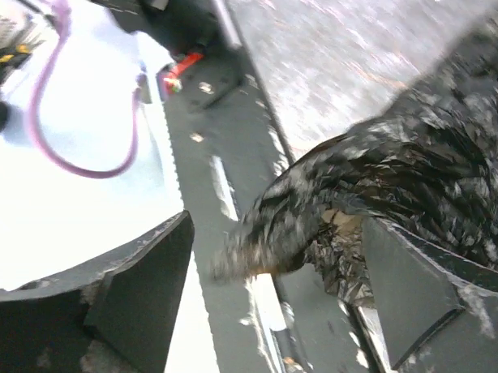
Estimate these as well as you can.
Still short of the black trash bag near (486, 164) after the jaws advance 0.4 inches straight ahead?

yes

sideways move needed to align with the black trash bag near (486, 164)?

right: 3.8 inches

